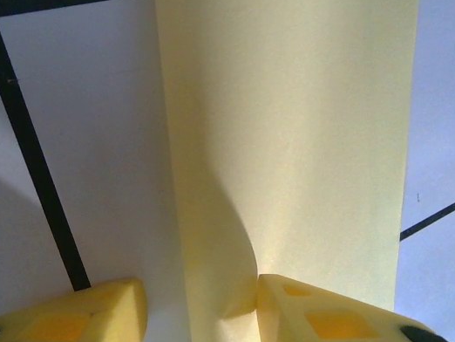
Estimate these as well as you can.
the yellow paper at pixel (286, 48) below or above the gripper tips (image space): Above.
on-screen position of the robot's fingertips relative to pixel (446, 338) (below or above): Above.
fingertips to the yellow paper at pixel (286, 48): 7.0 cm.
